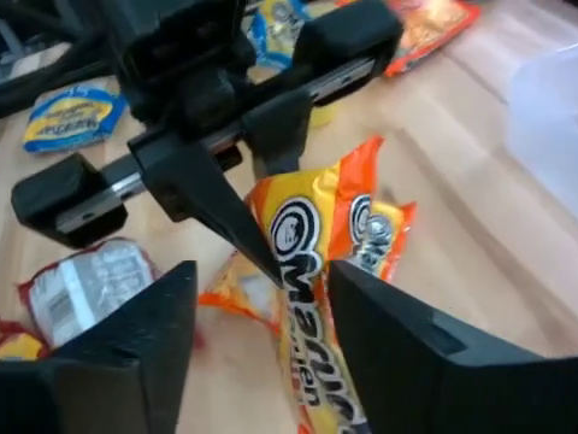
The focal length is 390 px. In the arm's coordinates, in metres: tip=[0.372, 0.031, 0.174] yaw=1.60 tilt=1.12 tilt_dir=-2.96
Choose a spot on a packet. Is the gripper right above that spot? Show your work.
Packet: pixel (317, 277)
Going straight down, the gripper lands at: (338, 433)
Gap right in the image ≈ 0.010 m (measured parallel to the ground, though from here the point appears left of the landing spot)
Gap up in the image ≈ 0.016 m
Image right, in the arm's axes = (cos(yaw), sin(yaw)) = (cos(1.60), sin(1.60)) = (-0.029, 1.000)
Image up, in the arm's axes = (-sin(yaw), cos(yaw)) = (-1.000, -0.029)
Move = gap right * image right + gap up * image up = 0.010 * (-0.029, 1.000) + 0.016 * (-1.000, -0.029) = (-0.016, 0.010) m
Goal = tip + move = (0.372, 0.031) + (-0.016, 0.010) = (0.356, 0.041) m
Distance to move = sqrt((-0.016)^2 + 0.010^2) = 0.019 m
Lined up (within 0.02 m)? 0.019 < 0.02, so yes
